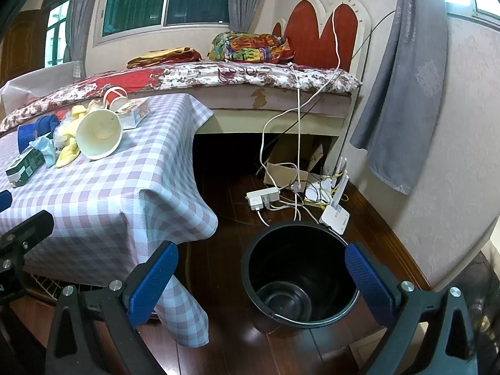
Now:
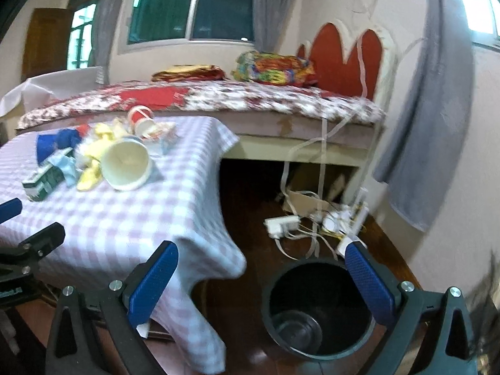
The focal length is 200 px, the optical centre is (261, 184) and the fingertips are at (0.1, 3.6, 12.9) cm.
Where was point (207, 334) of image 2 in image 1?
[193, 309]
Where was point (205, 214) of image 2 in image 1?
[176, 175]
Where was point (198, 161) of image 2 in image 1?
[169, 128]
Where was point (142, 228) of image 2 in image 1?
[112, 187]
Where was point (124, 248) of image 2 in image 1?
[95, 207]
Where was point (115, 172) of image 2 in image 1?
[90, 144]
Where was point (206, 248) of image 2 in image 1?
[174, 203]
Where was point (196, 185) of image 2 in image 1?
[165, 147]
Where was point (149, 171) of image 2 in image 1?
[122, 140]
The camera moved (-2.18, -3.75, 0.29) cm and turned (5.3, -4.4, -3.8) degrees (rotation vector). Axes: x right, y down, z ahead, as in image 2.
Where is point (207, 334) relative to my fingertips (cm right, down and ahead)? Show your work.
Same point in image 1: (193, 309)
Lens distortion: too large to triangulate
Depth by eye ≈ 19.8 cm
Right of the camera ≈ -7.0 cm
Down from the camera ≈ 19.5 cm
Offset = (right, down, depth) - fingertips = (-7.0, 19.5, 19.8) - (0.1, 3.6, 12.9) = (-7.1, 15.9, 6.9) cm
Between the fingers? no
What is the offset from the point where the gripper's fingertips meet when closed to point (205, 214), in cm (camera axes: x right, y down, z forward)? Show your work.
Same point in image 1: (176, 175)
Lens distortion: too large to triangulate
Depth by eye ≈ 26.7 cm
Right of the camera ≈ -7.7 cm
Down from the camera ≈ 4.1 cm
Offset = (right, down, depth) - fingertips = (-7.7, 4.1, 26.7) - (0.1, 3.6, 12.9) = (-7.8, 0.5, 13.8) cm
Between the fingers? no
